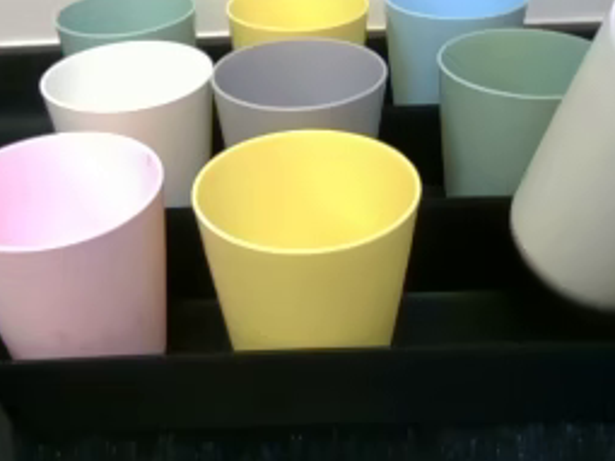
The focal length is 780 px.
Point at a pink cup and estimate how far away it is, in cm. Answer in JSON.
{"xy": [54, 203], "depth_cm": 28.9}
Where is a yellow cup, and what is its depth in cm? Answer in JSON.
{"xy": [305, 199], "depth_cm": 29.2}
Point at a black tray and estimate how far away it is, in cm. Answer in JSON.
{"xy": [502, 353], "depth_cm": 25.4}
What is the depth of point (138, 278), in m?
0.264
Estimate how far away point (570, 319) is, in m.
0.325
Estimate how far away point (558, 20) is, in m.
0.474
